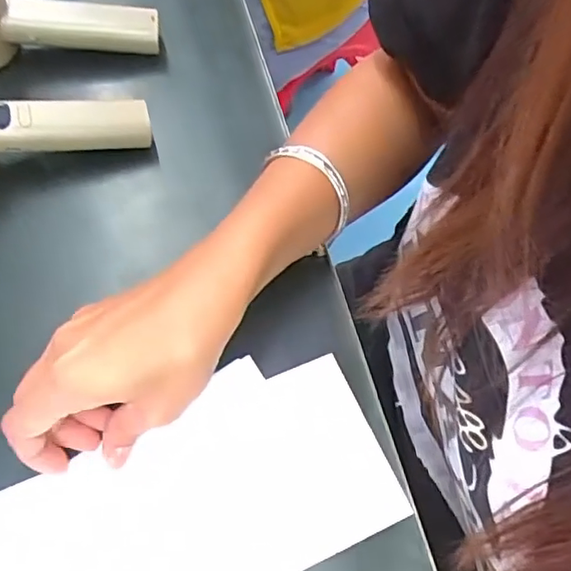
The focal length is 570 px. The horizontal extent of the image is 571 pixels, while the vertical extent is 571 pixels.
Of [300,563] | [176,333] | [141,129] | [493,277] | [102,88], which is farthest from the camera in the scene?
[102,88]

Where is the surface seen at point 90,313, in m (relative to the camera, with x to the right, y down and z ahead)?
(-0.097, 0.014, 0.279)

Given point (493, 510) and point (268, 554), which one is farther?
point (268, 554)

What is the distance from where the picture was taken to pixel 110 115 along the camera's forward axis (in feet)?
1.223

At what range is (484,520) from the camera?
247mm

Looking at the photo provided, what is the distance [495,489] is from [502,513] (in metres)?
0.010

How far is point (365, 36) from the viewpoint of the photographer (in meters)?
0.840

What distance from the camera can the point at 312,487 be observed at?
1.039ft

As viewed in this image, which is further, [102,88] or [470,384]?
[102,88]

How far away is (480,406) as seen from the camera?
0.831 feet

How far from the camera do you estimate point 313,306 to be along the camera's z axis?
362mm

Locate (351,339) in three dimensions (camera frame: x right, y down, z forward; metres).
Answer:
(0.042, 0.035, 0.364)

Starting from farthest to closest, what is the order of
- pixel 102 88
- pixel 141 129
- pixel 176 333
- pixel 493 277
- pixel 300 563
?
pixel 102 88, pixel 141 129, pixel 300 563, pixel 176 333, pixel 493 277

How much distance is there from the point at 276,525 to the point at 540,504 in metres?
0.142

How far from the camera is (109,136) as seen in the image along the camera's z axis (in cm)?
37.4

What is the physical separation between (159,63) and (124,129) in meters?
0.078

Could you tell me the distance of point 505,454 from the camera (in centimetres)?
23.8

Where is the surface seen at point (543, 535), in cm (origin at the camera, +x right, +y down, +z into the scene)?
(9.6, 9.4, 21.4)

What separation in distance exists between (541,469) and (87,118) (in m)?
0.325

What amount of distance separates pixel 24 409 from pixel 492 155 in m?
0.232

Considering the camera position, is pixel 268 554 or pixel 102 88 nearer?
pixel 268 554

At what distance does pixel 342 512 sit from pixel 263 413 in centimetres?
6.9

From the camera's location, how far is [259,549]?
0.298m
